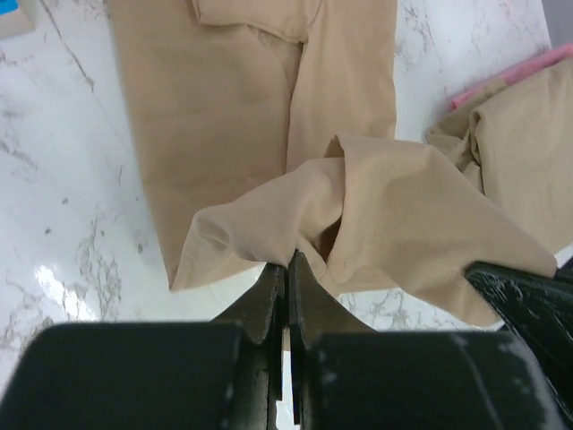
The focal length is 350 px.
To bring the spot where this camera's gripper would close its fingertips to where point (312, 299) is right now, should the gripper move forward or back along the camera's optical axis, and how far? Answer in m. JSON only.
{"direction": "back", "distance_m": 0.055}

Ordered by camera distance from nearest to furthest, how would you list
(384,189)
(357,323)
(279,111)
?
(357,323) → (384,189) → (279,111)

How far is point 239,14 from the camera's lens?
0.258m

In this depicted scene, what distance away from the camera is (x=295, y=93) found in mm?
293

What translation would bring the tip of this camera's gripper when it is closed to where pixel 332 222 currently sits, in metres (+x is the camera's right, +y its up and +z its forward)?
(0.021, 0.016, 0.015)

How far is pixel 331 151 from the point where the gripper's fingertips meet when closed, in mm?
61

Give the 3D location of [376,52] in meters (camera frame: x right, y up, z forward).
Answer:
(0.078, 0.151, 0.321)

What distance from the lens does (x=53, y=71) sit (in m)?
0.230

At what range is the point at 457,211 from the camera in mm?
179

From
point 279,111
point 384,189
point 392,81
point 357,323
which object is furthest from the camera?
point 392,81

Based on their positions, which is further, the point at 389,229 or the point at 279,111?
the point at 279,111

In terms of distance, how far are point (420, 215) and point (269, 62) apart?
181 mm

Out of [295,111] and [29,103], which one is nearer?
[29,103]

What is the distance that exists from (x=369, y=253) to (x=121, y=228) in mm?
179

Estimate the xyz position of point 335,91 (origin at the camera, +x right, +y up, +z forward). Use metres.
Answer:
(0.040, 0.113, 0.320)

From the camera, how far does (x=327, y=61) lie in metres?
0.310

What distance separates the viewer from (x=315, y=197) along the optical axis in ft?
0.507

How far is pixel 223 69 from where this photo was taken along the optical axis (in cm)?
26.8

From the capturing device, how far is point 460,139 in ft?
1.141

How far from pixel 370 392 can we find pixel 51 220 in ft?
0.879

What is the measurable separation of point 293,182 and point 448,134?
0.908 ft

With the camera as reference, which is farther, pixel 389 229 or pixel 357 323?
pixel 389 229

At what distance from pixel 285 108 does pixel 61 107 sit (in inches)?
6.37

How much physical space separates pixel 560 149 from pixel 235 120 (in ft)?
1.200

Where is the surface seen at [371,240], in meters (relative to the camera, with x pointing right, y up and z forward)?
(0.042, -0.013, 0.185)

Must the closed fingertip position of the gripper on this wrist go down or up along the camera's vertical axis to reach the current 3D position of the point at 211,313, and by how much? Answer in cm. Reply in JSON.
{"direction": "down", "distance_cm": 6.1}

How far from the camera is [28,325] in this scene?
0.773ft
